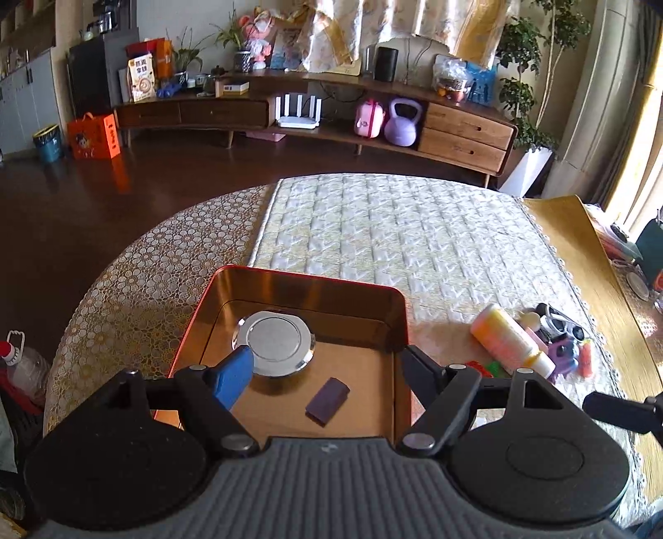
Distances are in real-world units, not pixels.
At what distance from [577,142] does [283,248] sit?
1.843 meters

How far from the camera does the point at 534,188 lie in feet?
5.248

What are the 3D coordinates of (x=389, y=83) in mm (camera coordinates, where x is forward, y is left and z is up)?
(1479, -344, 1087)

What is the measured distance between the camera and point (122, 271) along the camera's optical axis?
13.87 inches

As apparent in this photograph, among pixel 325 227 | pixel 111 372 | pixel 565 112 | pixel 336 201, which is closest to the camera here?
pixel 111 372

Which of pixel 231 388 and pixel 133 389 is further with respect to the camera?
pixel 231 388

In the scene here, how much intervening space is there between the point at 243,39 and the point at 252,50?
4.48 inches

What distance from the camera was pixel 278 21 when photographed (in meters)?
1.327

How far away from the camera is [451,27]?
3.727ft

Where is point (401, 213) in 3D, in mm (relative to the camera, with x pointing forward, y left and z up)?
(489, -119, 102)

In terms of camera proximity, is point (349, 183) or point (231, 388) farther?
point (349, 183)

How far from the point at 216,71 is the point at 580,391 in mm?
2109

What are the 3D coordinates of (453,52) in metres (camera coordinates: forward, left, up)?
(1.257, -0.677, 1.212)

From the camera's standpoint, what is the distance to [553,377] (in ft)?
0.905

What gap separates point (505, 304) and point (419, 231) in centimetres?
17.2

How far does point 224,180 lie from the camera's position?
1.454 m

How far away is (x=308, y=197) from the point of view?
49.1cm

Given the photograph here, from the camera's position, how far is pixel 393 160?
1.721 meters

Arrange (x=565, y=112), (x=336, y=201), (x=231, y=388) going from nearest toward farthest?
1. (x=231, y=388)
2. (x=336, y=201)
3. (x=565, y=112)

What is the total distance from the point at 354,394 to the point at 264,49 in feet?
6.318

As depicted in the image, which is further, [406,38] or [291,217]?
[406,38]

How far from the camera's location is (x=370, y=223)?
1.514ft

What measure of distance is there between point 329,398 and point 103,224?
1444 millimetres
